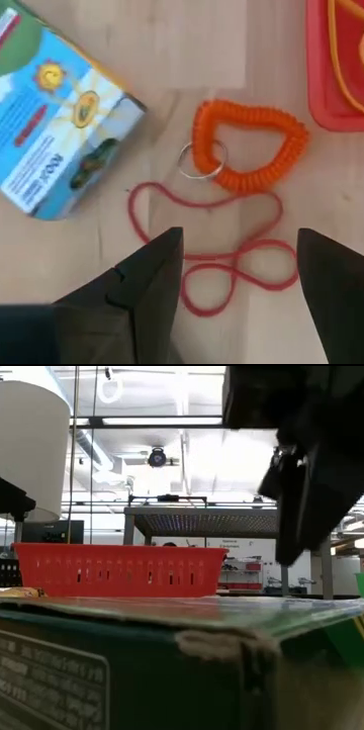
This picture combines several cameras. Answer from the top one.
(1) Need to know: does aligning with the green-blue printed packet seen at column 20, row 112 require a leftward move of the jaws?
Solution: yes
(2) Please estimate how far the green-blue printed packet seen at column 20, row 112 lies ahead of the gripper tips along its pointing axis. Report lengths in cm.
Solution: 5.5
